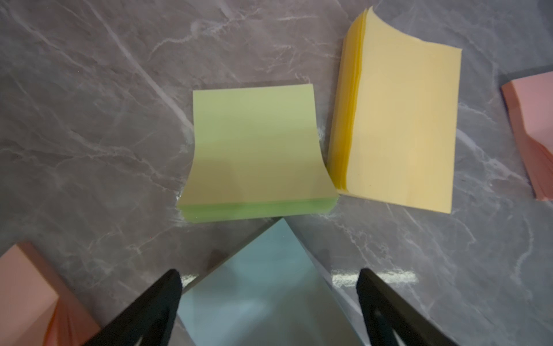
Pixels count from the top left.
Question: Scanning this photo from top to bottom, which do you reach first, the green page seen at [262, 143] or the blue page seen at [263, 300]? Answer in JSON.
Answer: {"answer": "the green page"}

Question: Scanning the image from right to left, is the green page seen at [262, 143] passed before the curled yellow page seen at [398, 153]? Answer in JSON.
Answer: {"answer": "no"}

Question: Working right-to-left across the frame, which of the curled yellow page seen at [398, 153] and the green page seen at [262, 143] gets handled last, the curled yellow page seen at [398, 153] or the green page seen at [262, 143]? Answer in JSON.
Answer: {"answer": "the green page"}

